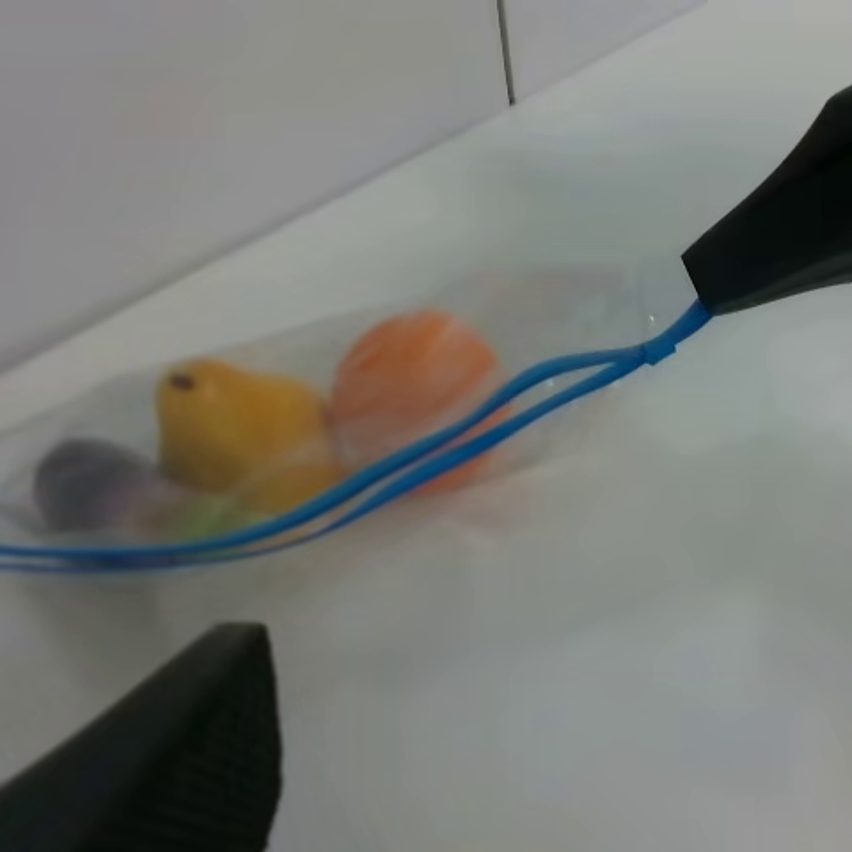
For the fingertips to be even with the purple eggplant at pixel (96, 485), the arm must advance 34.4 centimeters.
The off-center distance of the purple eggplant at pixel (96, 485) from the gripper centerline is 21.9 centimeters left.
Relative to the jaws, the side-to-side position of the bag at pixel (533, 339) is 2.3 centimeters left.
